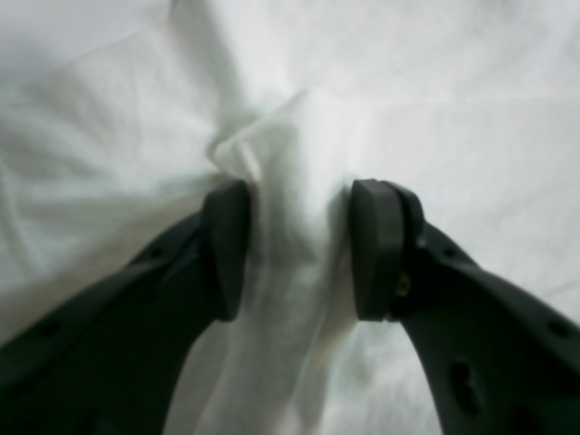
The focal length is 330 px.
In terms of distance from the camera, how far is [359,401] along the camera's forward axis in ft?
0.364

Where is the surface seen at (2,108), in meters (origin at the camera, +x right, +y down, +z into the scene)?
(-0.105, -0.040, 0.125)

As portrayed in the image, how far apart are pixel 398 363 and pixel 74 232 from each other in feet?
0.405

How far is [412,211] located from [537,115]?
0.248ft

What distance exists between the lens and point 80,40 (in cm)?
12.5

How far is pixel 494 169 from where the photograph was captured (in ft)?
0.378

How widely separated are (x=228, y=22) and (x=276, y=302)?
10.0 cm

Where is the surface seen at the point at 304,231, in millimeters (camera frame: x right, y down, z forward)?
(5, 4, 100)

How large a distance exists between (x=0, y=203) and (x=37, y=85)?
0.147 feet

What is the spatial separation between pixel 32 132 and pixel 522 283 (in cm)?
18.2

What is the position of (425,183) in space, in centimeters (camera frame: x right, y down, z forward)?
(4.9, -1.2, 11.7)

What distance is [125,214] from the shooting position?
122 mm

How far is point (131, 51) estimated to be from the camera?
0.125 m

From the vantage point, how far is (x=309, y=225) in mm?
100

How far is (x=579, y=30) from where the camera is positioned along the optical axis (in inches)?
4.46

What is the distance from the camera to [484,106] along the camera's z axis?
0.386ft

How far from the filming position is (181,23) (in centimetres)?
12.3

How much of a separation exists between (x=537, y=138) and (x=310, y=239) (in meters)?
0.092
